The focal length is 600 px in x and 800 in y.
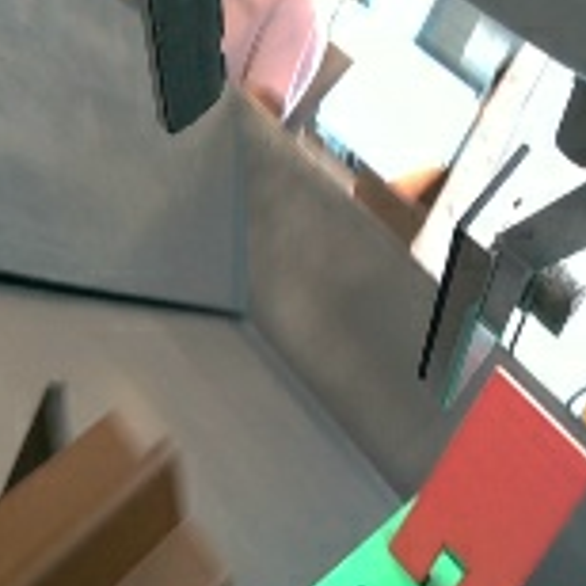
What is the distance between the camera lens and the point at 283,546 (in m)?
0.38

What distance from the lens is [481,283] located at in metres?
0.11

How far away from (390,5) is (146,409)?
2583 mm

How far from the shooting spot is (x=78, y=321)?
0.41m

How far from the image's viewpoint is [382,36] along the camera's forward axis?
8.828 feet

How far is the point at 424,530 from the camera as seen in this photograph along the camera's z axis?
33.4 cm

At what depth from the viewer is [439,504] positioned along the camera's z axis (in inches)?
13.03

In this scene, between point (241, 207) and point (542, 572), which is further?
point (241, 207)

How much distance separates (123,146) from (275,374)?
21.7 cm

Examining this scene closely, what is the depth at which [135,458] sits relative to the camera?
16.4 centimetres

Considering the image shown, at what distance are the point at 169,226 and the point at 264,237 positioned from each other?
0.14m

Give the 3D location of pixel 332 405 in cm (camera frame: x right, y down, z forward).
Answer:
(4.0, 8.6, 60.2)

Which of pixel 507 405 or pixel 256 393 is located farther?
pixel 256 393

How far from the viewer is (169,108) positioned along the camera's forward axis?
0.16 meters

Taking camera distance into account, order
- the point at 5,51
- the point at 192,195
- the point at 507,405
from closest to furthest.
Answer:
the point at 507,405, the point at 5,51, the point at 192,195

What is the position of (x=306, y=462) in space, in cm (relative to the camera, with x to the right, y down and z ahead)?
(1.1, 10.6, 48.9)

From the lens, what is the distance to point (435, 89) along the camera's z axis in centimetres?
254.2

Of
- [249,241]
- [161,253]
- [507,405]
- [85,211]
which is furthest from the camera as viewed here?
[249,241]

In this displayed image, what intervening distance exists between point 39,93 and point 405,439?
39.0cm

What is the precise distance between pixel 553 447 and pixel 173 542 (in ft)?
0.75

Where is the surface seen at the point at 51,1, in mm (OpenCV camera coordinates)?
(-184, -166, 453)

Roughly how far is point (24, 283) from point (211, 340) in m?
0.18

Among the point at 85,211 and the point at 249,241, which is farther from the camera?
the point at 249,241
